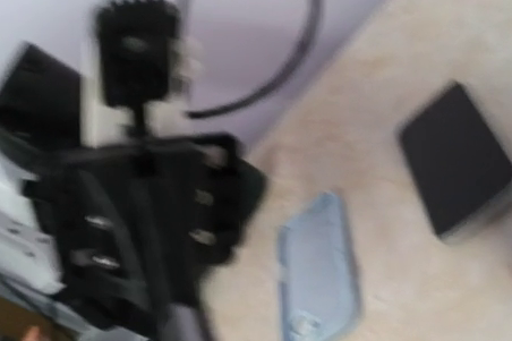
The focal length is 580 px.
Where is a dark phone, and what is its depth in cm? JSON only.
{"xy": [462, 171], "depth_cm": 39.0}
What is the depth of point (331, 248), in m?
0.483
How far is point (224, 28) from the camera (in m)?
0.659
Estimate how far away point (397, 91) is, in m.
0.526
